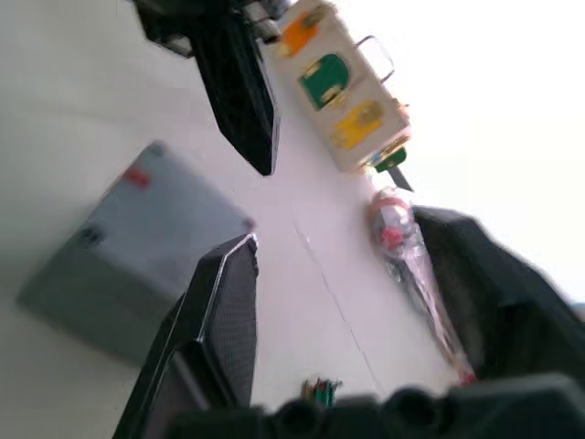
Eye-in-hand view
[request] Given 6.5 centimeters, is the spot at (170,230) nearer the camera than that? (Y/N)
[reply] N.
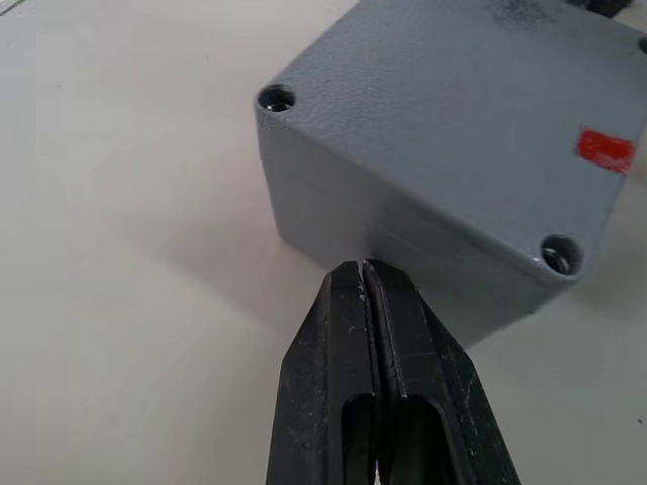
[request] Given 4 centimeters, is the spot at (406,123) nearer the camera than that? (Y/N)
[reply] N.
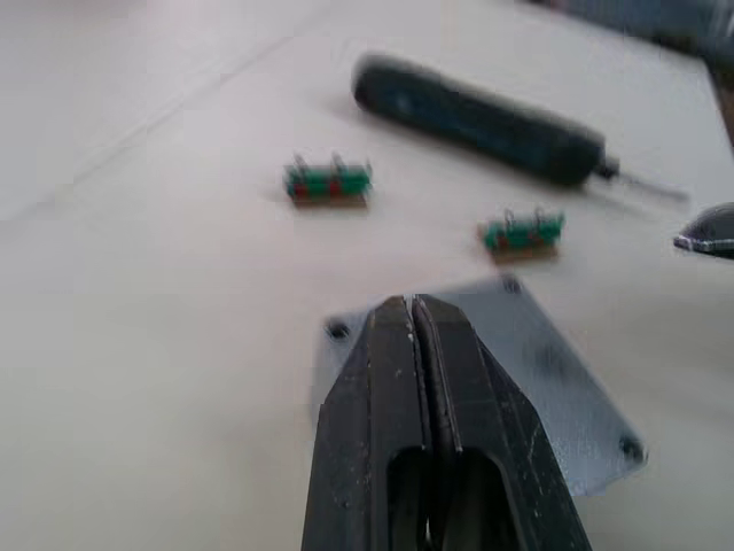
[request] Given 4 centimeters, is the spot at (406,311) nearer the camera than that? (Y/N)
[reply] N.
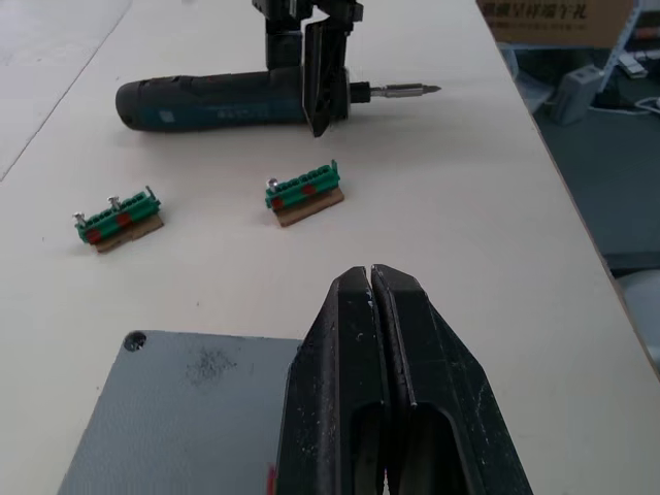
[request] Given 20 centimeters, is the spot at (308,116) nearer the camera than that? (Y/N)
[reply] N.
